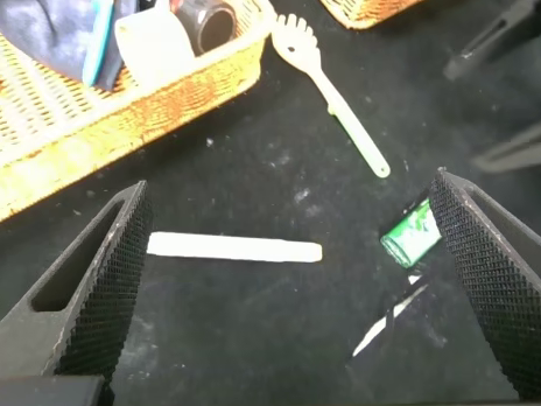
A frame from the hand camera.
Q1. Estimate the depth separation of the green-handled spork at (332, 98) relative to the white stick at (233, 246). [centimetres] No need to be exact. Don't use digits.
A1. six centimetres

Q2. Which of the two, pixel (456, 89) or pixel (92, 79), is further from the camera?
A2. pixel (456, 89)

Q3. In this picture, how far from the camera is pixel (469, 308) (centimetres)? No need to be exact. Don't use digits.
A3. thirty-one centimetres

Q4. Quick check: how far is the green-handled spork at (332, 98) from the white stick at (233, 246) (centimetres)? No need to be exact. Don't use digits.
A4. sixteen centimetres

Q5. Pick the nearer of pixel (16, 396) and pixel (434, 98).
A5. pixel (16, 396)

Q6. From this vantage point, how far off is pixel (53, 300) (centimetres)? No need to be exact. Don't use digits.
A6. eight centimetres

Q7. Estimate how far from the lens pixel (55, 347) is. [centimetres] No need to be exact. Don't use digits.
A7. seven centimetres

